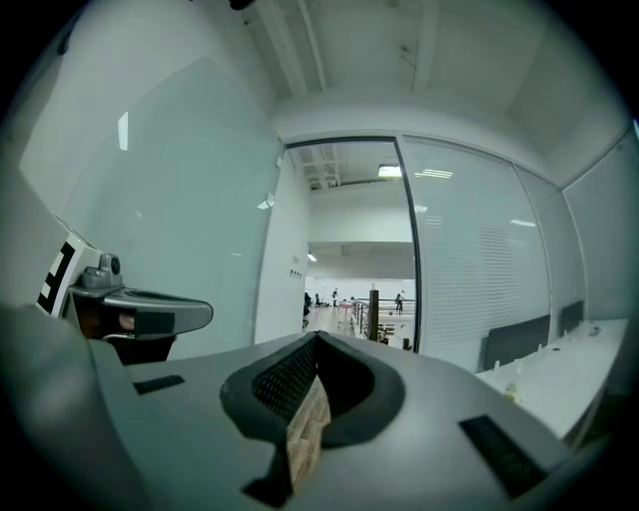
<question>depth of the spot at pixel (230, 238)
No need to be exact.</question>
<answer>Maybe 0.89 meters.</answer>
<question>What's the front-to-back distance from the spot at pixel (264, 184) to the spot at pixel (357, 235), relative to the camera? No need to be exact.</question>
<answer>About 1.69 meters further away.</answer>
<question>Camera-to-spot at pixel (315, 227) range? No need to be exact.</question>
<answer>The depth is 2.91 meters.</answer>
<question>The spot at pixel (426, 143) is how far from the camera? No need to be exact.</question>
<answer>0.83 meters.</answer>
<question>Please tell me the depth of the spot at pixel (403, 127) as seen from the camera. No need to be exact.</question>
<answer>About 0.88 meters from the camera.</answer>
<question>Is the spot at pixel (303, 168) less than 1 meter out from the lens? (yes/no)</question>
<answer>No.</answer>
